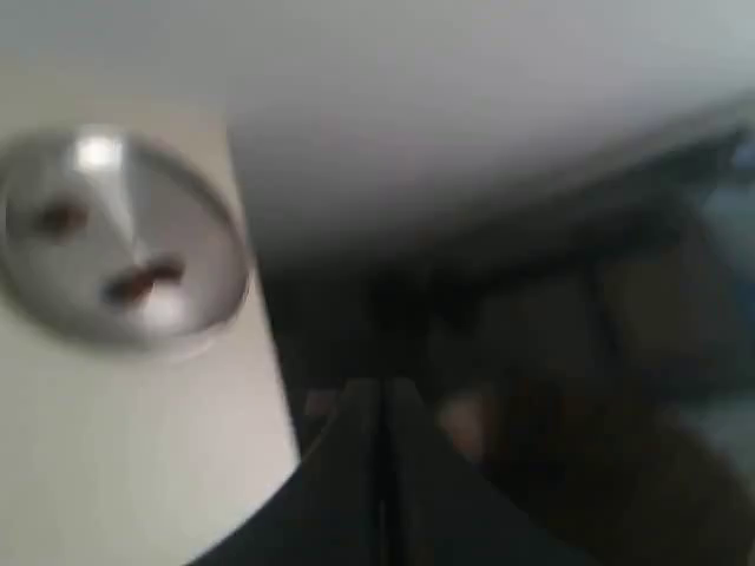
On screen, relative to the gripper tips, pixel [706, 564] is lower.
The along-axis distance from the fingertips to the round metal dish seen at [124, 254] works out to 32 cm.
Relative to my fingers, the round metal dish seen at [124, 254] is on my left.
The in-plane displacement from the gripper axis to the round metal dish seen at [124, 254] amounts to 19 cm to the left and 8 cm down.
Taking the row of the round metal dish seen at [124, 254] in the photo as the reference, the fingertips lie below it.
